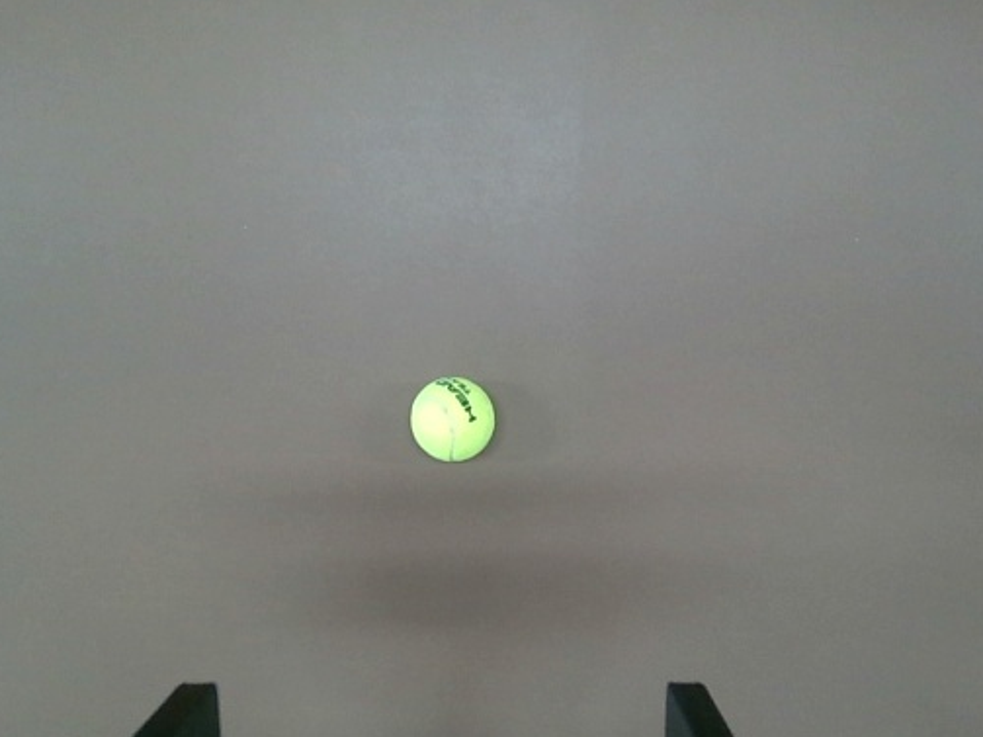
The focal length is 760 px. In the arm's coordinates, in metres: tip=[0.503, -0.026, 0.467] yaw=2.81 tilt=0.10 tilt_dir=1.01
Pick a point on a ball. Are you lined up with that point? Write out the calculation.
Ball: pixel (454, 411)
Where the gripper would land: (493, 377)
Offset right in the picture ≈ -0.030 m
Offset up in the picture ≈ -0.018 m
Picture right, in the arm's axes = (cos(yaw), sin(yaw)) = (cos(2.81), sin(2.81)) = (-0.946, 0.326)
Picture up, in the arm's axes = (-sin(yaw), cos(yaw)) = (-0.326, -0.946)
Move = offset right × picture right + offset up × picture up = -0.030 × (-0.946, 0.326) + (-0.018) × (-0.326, -0.946) = (0.034, 0.007) m
Target = tip + move = (0.503, -0.026) + (0.034, 0.007) = (0.537, -0.019) m
Distance to move = √(0.034² + 0.007²) = 0.035 m
Lined up (within 0.02 m)? 0.035 ≥ 0.02, so no
